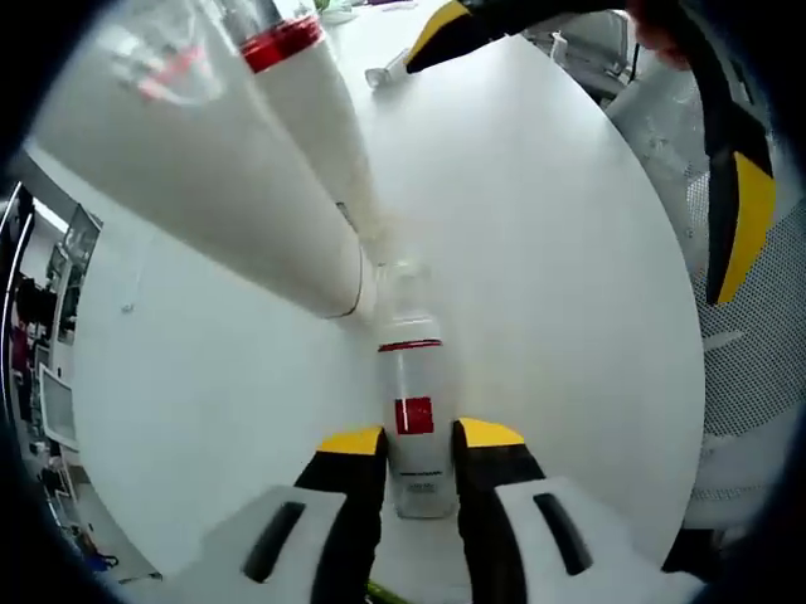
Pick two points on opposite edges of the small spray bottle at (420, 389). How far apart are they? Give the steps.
Real span ≈ 2.8 cm
Edges: (382, 392), (449, 387)
Span in pixels = √((449 - 382)² + (392 - 387)²) = 67 px
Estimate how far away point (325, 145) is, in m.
0.086
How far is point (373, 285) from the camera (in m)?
0.138
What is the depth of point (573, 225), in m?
0.144
